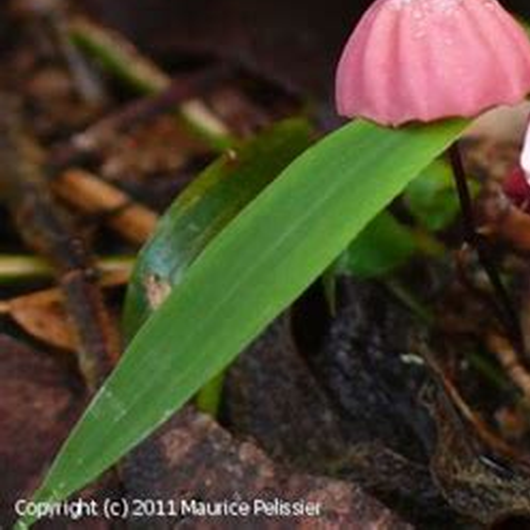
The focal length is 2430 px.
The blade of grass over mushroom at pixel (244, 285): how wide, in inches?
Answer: 0.3 inches.
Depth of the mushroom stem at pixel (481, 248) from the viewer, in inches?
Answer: 8.3 inches.
